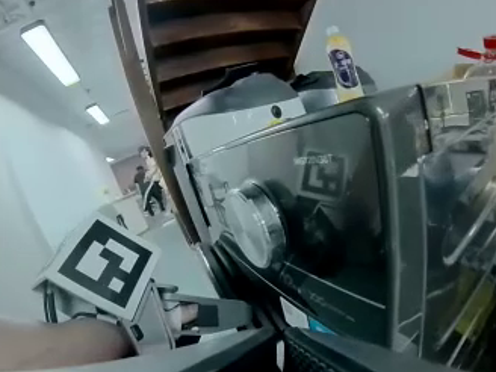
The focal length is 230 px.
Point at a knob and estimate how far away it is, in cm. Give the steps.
Pixel: (253, 220)
Endpoints: (237, 187), (275, 262)
Size in pixels = sqrt((275 - 237)^2 + (262 - 187)^2) = 84 px
True size: about 5.5 cm
Distance from the camera = focal length * true size / size in pixels = 230 * 5.5 / 84 = 15.1 cm
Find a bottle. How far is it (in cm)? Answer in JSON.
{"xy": [337, 44], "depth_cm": 46.5}
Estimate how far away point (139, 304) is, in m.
0.136
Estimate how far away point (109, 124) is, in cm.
327.2
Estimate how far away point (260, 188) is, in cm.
14.9
